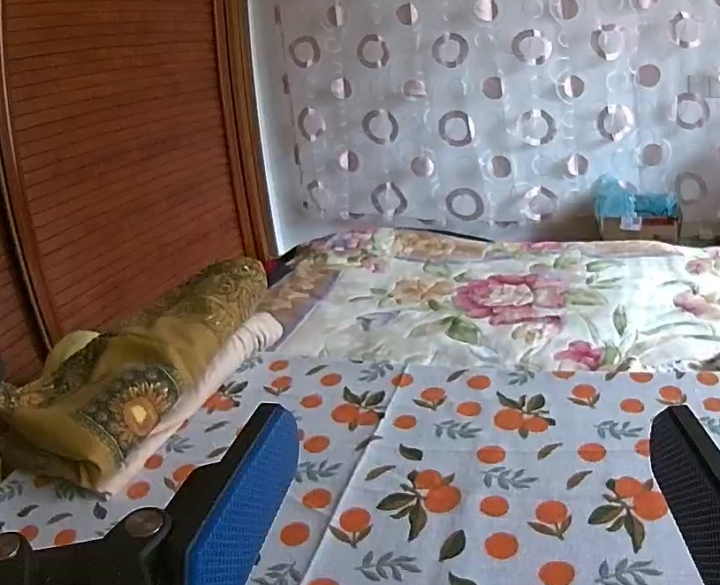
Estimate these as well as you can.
Figure out whether the spot at pixel <595, 536> or the spot at pixel <442, 12> is nearer the camera.
The spot at pixel <595, 536>
Figure out whether the spot at pixel <620, 396> or the spot at pixel <202, 245> is nearer the camera.
The spot at pixel <620, 396>
Figure out whether the spot at pixel <209, 81> or the spot at pixel <707, 52> is nearer the camera.
The spot at pixel <209, 81>
In the actual world, the spot at pixel <209, 81> is how far from the spot at pixel <202, 245> in meters? A rough figure will do.
0.4 m
Range to the spot at pixel <161, 49> in meters? A rough figure will do.
1.1 m
Taking depth into account, what's the distance between the spot at pixel <442, 12> and the spot at pixel <595, 536> in meters? A rough figure will do.
2.1 m
If you measured straight from the spot at pixel <620, 396> to the spot at pixel <707, 52> with a ruler, what would you get in meters? A rough figure will do.
1.9 m
